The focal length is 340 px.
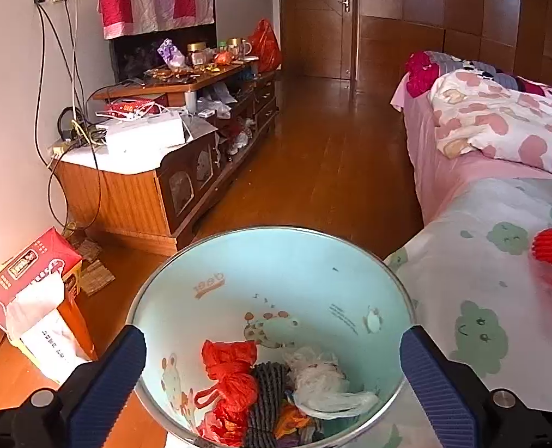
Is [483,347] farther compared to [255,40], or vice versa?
[255,40]

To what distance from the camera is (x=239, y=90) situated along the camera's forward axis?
169.3cm

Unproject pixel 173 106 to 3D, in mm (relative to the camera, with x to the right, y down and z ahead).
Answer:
(-401, -467, 1229)

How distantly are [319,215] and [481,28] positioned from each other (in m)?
2.774

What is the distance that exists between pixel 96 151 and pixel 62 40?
0.496 meters

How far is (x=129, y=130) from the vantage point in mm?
892

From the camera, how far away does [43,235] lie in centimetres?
88.0

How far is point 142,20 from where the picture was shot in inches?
43.48

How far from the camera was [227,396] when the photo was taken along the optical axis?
0.303 metres

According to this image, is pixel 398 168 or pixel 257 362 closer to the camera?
pixel 257 362

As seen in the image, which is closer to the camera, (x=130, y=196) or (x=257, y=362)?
(x=257, y=362)

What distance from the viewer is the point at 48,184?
3.402 feet

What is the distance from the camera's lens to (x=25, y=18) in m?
0.737

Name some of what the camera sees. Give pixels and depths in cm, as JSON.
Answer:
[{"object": "cluttered TV cabinet", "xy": [181, 183], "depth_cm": 114.7}, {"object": "white bag", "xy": [327, 387], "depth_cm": 29.3}, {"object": "tissue box", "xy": [38, 283], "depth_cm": 74.0}, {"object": "pale green trash bin", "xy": [272, 272], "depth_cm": 35.3}, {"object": "cloth-covered table", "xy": [490, 370], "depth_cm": 17.5}, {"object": "red plastic bag", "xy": [229, 381], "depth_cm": 31.0}]

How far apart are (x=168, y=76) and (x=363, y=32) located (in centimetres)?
249.1

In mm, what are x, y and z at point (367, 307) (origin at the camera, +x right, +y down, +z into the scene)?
(87, 79, 306)

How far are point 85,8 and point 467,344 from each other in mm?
1500

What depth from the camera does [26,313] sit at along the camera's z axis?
671 mm
